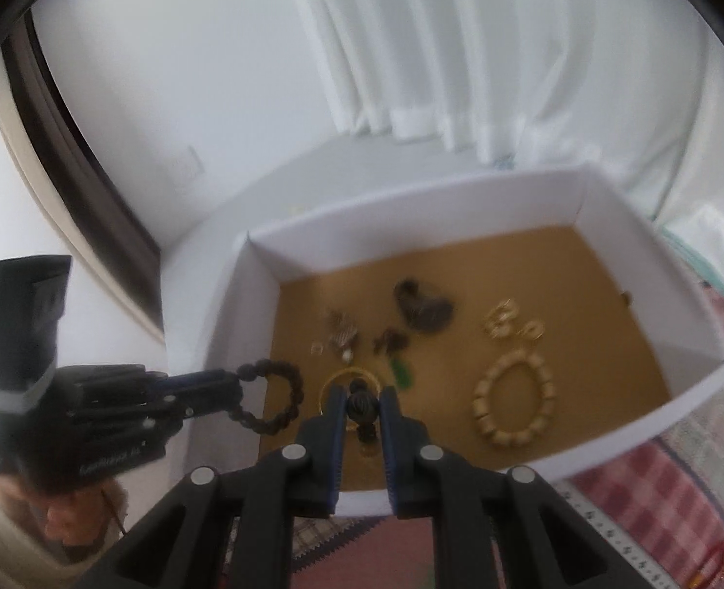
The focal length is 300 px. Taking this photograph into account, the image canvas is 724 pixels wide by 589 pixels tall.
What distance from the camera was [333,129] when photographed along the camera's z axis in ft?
2.68

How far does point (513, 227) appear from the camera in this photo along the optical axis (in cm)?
35.7

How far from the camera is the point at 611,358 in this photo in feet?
0.72

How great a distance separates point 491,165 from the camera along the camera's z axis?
507mm

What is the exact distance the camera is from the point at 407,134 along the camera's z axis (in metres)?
0.66

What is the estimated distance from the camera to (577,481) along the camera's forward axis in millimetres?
164

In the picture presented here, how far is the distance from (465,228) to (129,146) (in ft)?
2.62

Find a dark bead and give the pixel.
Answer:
(363, 406)

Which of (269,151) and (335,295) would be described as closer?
(335,295)

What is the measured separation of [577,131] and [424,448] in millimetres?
507

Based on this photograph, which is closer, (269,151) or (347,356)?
(347,356)

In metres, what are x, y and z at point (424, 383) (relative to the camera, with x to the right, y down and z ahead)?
(0.059, 0.084, 0.271)

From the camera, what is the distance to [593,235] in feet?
0.99

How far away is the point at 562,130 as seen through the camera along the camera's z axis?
342 mm

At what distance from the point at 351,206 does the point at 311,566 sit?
1.237ft

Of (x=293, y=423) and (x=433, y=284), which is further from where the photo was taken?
(x=433, y=284)

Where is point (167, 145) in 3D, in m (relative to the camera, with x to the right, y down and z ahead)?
(-0.501, -0.396, 0.584)

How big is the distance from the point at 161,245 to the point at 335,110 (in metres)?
0.65
